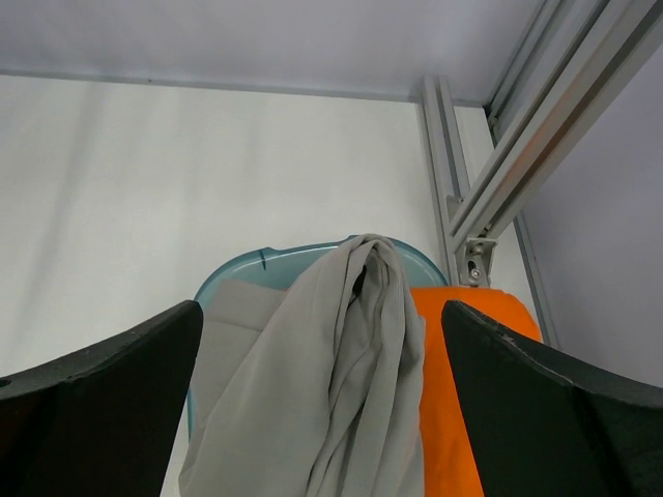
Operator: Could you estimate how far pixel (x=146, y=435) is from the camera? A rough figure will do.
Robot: It's 10 centimeters away.
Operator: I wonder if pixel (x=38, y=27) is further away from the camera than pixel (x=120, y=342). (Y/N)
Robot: Y
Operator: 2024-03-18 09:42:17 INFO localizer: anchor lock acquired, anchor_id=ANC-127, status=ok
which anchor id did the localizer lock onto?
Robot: ANC-127
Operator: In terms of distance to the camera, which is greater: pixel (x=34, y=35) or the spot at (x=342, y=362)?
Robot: Pixel (x=34, y=35) is the farther one.
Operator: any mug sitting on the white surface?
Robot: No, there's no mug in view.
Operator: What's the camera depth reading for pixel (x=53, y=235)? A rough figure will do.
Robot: About 48 centimeters from the camera.
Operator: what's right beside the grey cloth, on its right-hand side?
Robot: A bright orange item is next to the grey cloth on its right.
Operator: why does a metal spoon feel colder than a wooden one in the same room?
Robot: Metal conducts heat away from your hand faster than wood does.
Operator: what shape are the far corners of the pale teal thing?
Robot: Rounded
